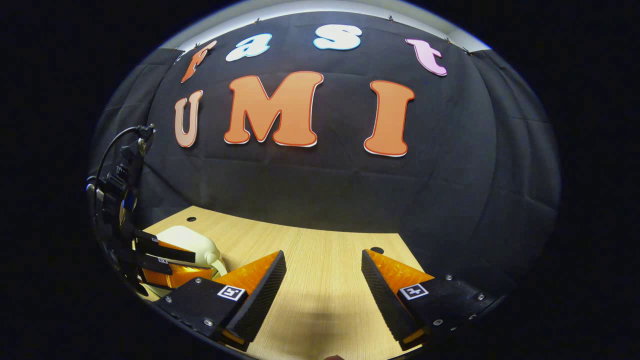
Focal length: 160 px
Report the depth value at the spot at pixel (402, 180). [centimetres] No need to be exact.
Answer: 53
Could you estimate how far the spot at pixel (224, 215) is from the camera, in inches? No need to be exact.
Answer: 27
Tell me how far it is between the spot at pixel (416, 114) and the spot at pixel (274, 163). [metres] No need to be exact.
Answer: 0.53
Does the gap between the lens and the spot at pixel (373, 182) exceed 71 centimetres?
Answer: no
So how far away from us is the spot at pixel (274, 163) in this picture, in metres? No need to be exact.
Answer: 0.54
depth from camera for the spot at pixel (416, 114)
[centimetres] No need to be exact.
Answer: 42
